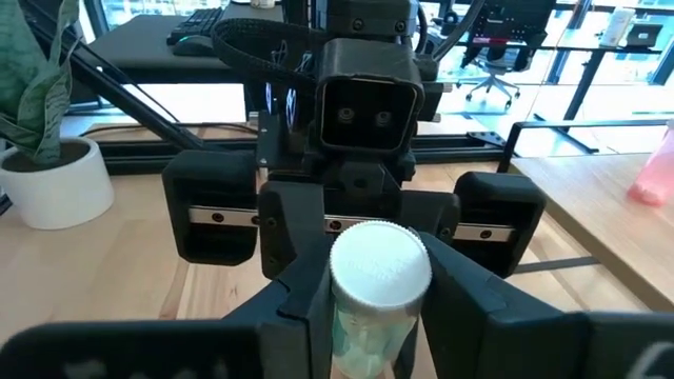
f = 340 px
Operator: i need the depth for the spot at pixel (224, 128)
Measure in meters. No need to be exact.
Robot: Maybe 0.62 m.
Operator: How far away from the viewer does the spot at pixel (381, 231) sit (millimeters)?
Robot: 90 mm.
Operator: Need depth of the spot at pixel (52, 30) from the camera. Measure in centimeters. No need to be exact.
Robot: The spot at pixel (52, 30) sits about 37 cm away.
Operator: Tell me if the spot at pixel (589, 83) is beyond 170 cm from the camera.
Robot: Yes.
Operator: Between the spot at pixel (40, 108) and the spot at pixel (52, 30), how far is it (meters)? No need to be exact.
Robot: Around 0.10 m.
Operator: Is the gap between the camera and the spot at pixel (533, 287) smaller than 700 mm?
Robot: Yes.
